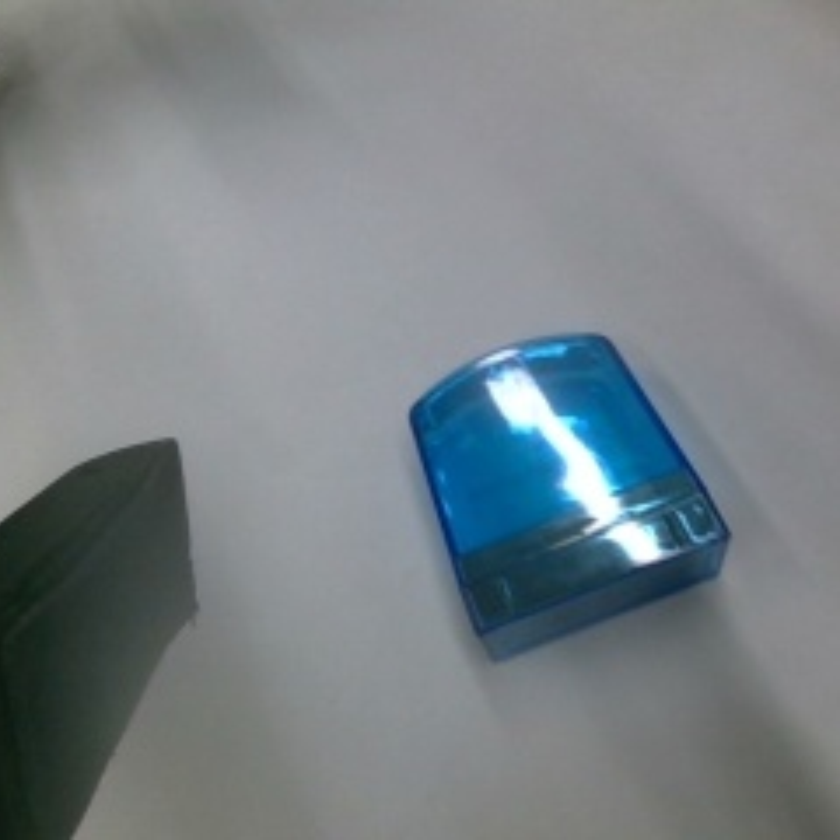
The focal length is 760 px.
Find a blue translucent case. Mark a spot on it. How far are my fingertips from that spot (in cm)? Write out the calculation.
Where the fingertips would meet: pixel (528, 463), depth ≈ 11.2 cm
Blue translucent case: pixel (579, 516), depth ≈ 14.3 cm
Forward = object depth - fingertip depth = 14.3 - 11.2 = 3.1 cm
Right of the fingertips ≈ 1.2 cm
Down from the fingertips ≈ 1.2 cm
Straight-line distance = sqrt(forward^2 + right^2 + down^2) = sqrt(3.1^2 + 1.2^2 + 1.2^2) = 3.5 cm
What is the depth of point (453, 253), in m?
0.213
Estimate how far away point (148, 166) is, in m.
0.256
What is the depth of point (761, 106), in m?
0.220
